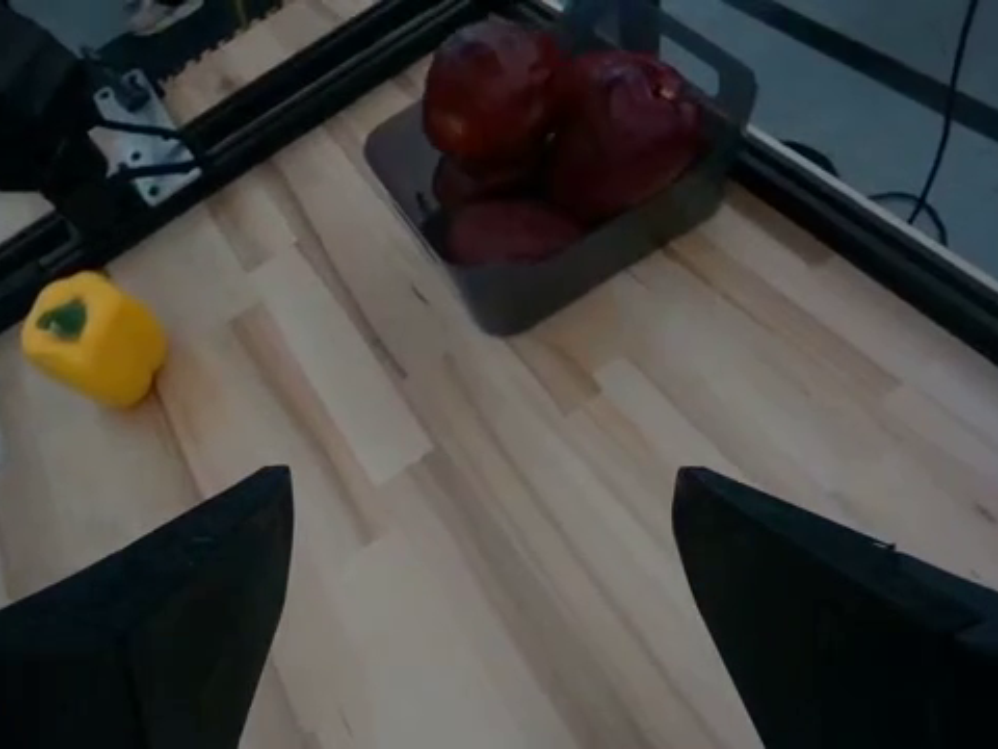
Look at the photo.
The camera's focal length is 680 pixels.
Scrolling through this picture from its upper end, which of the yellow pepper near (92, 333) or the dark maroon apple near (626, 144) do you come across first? the dark maroon apple
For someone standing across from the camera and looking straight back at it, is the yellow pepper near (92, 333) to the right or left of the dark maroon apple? right
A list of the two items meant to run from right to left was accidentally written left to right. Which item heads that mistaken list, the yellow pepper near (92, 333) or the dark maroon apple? the yellow pepper
